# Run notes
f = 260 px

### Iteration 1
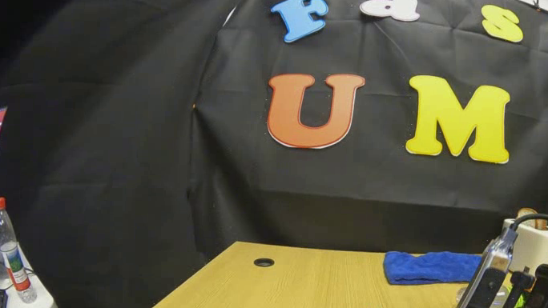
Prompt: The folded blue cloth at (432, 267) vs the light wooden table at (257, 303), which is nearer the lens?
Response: the light wooden table


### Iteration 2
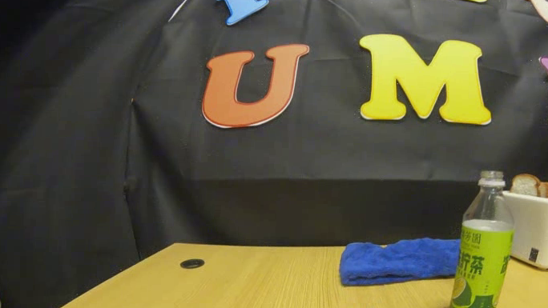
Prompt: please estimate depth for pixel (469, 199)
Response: 47.0cm

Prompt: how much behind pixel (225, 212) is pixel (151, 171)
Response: 10.3cm

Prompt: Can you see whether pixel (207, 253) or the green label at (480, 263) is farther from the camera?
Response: pixel (207, 253)

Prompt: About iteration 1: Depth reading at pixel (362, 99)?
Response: 77.1cm

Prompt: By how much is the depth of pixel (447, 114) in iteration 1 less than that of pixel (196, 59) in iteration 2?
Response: 14.4cm

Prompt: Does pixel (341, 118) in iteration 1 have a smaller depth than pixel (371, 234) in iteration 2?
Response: no

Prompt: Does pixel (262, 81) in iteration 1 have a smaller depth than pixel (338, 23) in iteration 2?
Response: no

